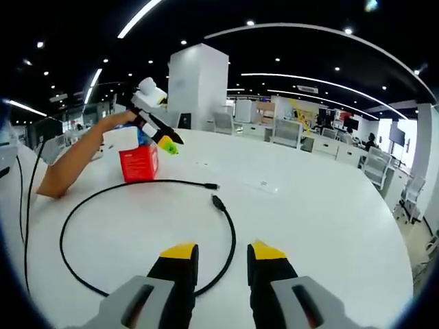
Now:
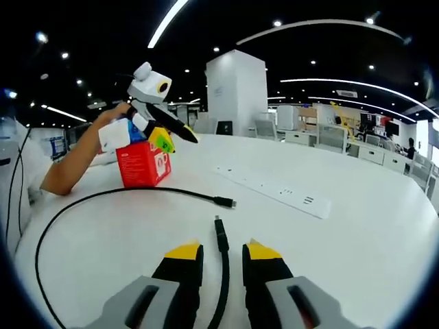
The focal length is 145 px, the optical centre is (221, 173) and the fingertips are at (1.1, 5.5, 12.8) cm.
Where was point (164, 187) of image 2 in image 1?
[160, 179]
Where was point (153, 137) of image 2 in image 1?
[161, 143]
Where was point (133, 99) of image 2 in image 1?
[140, 110]
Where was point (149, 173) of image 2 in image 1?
[149, 169]
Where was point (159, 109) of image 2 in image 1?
[157, 117]
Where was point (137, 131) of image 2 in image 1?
[142, 136]
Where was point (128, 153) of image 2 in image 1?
[132, 154]
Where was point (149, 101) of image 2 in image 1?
[151, 112]
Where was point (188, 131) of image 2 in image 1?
[178, 135]
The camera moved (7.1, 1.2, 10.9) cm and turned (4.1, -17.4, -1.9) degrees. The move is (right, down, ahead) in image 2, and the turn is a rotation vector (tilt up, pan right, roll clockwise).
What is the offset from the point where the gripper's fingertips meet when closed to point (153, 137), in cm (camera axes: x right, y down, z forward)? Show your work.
Match in image 1: (161, 143)
Lens distortion: small
With the camera's turn undone = (161, 143) rotated by (-4.1, 17.4, 1.9) degrees = (209, 154)
Disparity in x = 209 − 153 = 56 px
Pixels from centre = 209 − 221 = -12 px
Depth = (focal length × move right − pixels from centre × move ahead) ÷ disparity = (145 × 7.1 − (-12) × 10.9) ÷ 56 = (1029.5 − (-130.8)) ÷ 56 = 1160.3 ÷ 56 = 20.7 cm
Right of the camera ≈ -10.7 cm
Down from the camera ≈ -5.8 cm
From the fingertips = (right, down, depth) − fingertips = (-10.7, -5.8, 20.7) − (1.1, 5.5, 12.8) = (-11.8, -11.3, 7.9) cm
Between the fingers? no
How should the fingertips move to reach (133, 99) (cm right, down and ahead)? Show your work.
Match in image 1: (140, 110)
Lens distortion: too large to triangulate
Depth by eye ≈ 20.4 cm
Right of the camera ≈ -16.0 cm
Down from the camera ≈ -13.5 cm
From the fingertips = (right, down, depth) − fingertips = (-16.0, -13.5, 20.4) − (1.1, 5.5, 12.8) = (-17.1, -19.0, 7.6) cm
Between the fingers? no
